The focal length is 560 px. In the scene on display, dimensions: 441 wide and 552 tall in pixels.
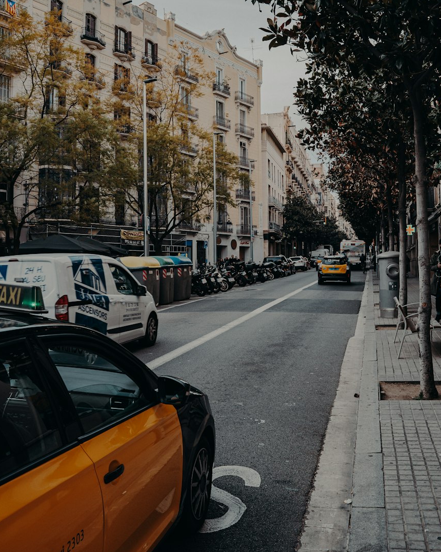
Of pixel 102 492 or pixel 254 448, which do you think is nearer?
pixel 102 492

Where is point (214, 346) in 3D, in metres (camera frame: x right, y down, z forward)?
(-0.11, 1.31, 10.37)

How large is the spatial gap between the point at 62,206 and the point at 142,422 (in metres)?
25.3

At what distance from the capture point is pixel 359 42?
261 inches

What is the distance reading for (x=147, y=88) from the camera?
110 ft

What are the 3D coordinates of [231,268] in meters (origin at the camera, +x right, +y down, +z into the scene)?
(0.58, -0.43, 30.30)

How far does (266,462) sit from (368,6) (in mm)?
5215

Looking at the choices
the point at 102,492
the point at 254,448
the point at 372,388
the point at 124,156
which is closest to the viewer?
the point at 102,492

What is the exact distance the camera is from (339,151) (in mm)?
16918

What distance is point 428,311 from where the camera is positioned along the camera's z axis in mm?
6354

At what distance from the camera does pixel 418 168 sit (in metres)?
6.49

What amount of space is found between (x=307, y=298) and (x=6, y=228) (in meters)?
13.2

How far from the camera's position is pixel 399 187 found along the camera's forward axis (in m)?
11.9

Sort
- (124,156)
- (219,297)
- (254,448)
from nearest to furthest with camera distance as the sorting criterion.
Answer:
(254,448)
(219,297)
(124,156)

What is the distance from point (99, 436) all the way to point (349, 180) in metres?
20.1

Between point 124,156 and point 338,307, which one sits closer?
point 338,307

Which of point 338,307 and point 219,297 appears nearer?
point 338,307

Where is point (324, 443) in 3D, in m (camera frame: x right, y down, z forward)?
(0.96, 1.55, 5.12)

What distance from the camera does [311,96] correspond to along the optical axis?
10714mm

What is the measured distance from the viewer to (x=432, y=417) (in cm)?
525

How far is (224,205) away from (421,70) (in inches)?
1239

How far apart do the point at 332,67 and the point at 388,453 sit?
602cm

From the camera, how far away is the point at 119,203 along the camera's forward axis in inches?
1247
